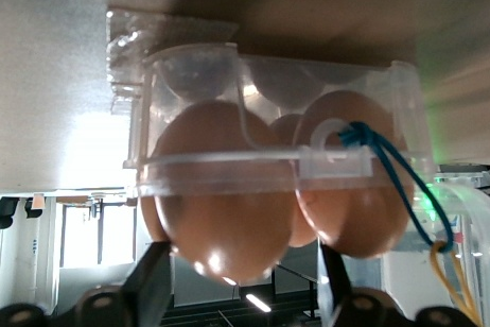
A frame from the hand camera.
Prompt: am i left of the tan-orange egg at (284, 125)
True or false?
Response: true

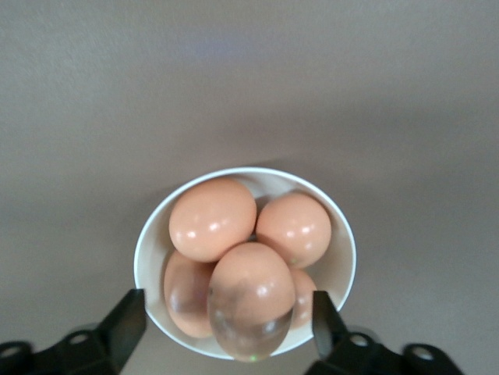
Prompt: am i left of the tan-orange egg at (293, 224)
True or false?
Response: true

